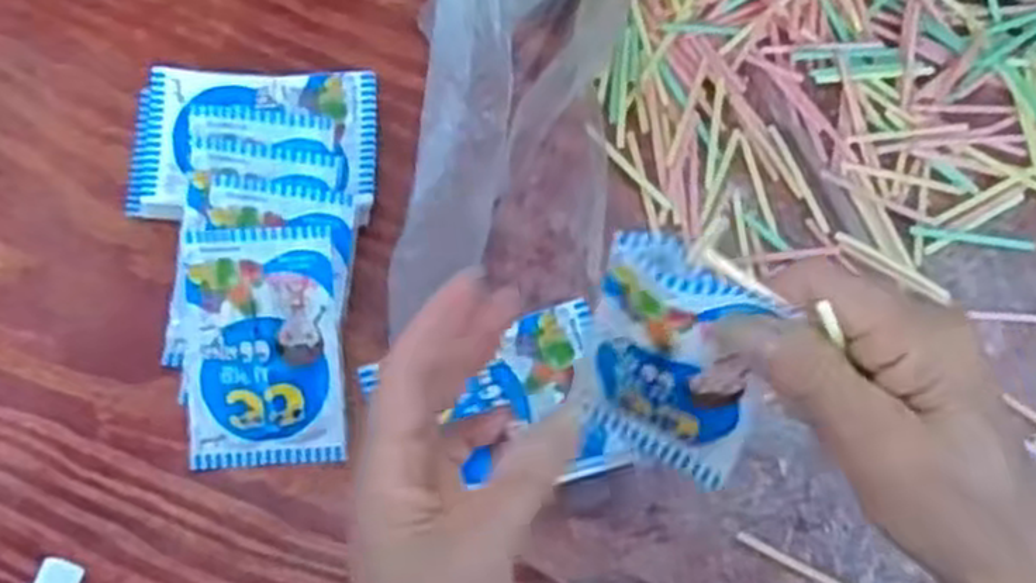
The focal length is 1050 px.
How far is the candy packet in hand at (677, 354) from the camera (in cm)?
36.3
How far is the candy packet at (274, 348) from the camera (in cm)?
46.1
